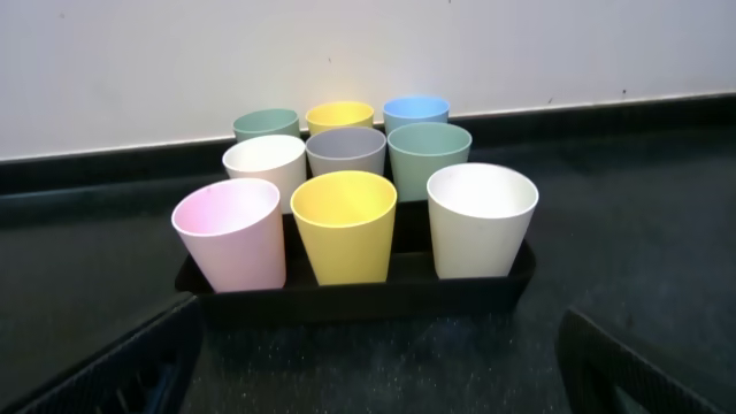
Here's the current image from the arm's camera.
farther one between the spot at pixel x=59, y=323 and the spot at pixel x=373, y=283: the spot at pixel x=59, y=323
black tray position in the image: x=358, y=296
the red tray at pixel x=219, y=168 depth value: red tray not found
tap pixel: not in the image
